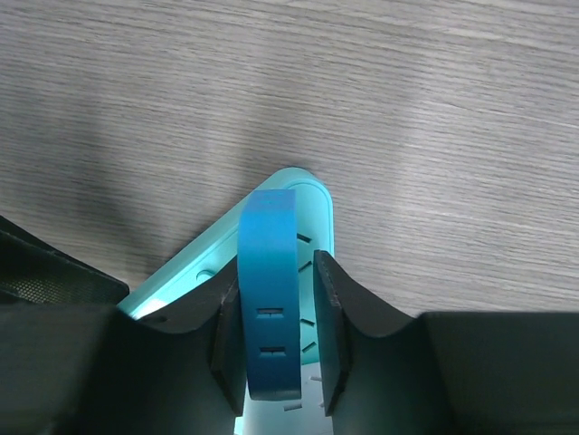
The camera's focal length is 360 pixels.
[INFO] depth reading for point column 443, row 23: 15.9 centimetres.
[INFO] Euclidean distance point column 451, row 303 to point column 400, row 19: 14.7 centimetres.
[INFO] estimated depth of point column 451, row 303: 19.5 centimetres.
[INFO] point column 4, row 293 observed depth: 11.7 centimetres.
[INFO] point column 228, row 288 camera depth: 9.9 centimetres.
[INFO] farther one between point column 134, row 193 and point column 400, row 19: Point column 134, row 193.
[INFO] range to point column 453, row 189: 17.9 centimetres.
